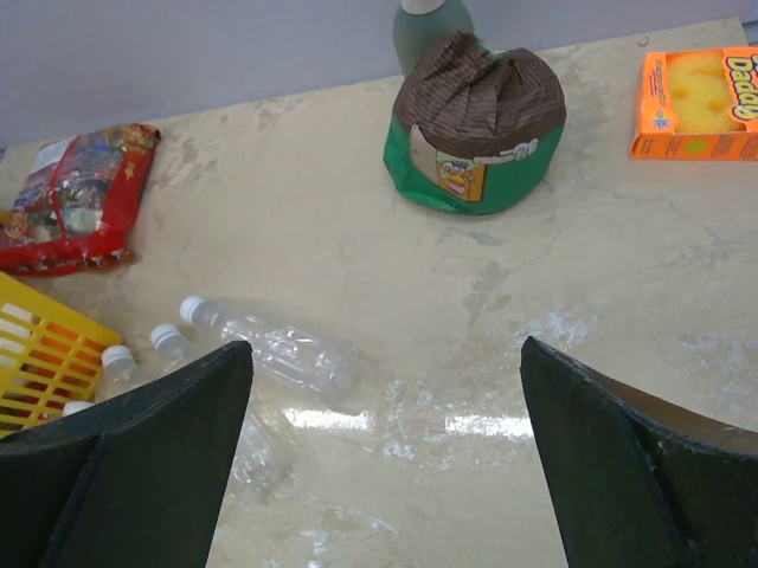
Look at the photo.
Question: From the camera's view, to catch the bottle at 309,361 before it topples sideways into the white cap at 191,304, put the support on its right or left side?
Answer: left

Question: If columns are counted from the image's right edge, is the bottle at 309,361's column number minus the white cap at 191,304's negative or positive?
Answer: negative

